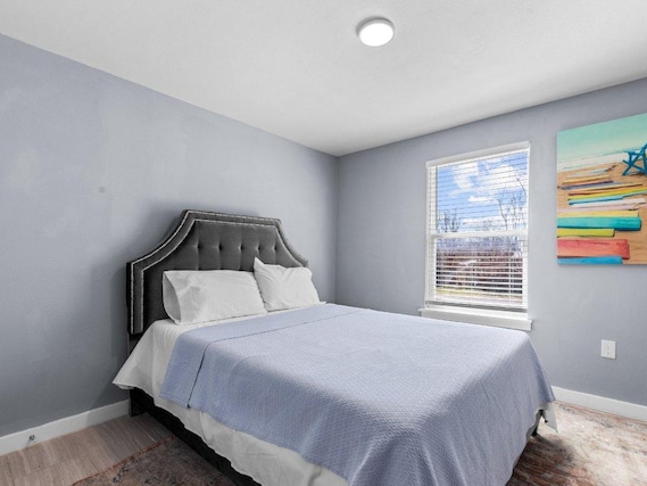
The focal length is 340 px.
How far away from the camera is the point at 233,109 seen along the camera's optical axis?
2982mm

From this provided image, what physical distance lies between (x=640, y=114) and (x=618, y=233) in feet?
2.78

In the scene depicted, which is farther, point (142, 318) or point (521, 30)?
point (142, 318)

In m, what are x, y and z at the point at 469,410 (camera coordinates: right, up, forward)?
(0.55, -0.63, 1.26)

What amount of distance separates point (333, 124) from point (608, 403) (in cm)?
316

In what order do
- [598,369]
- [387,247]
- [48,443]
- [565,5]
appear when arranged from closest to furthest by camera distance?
[565,5] < [48,443] < [598,369] < [387,247]

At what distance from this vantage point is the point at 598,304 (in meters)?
2.50

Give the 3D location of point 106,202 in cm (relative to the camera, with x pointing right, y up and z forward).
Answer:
(-152, 29, 241)

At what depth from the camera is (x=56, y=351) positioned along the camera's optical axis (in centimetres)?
218

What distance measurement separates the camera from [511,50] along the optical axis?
2.06 m

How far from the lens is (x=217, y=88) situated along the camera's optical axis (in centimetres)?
259

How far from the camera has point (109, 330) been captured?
2402 mm

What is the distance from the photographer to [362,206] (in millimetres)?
4019

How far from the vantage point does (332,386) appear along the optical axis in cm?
129

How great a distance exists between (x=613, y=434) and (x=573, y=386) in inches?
18.4

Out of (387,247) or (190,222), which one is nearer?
(190,222)

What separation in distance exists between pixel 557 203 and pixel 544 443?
1.74 meters

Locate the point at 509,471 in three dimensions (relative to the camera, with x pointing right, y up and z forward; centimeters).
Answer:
(78, -95, 140)

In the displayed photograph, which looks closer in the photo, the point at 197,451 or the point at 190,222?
the point at 197,451

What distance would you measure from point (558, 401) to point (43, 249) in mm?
3826

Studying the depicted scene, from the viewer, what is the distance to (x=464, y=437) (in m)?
1.18

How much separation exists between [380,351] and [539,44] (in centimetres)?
202

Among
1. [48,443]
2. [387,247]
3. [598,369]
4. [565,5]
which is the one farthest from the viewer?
[387,247]
